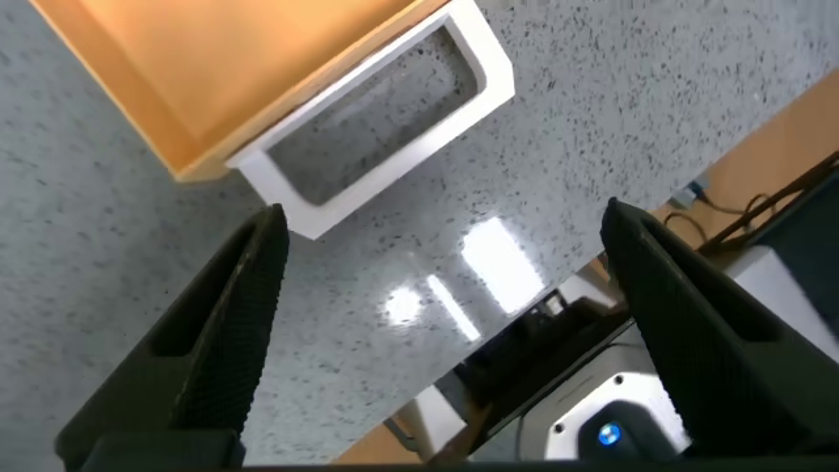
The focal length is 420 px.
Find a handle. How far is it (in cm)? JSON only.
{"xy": [403, 161], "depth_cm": 22.3}
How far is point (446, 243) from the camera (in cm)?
26.3
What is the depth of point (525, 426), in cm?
33.1
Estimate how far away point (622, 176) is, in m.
0.27
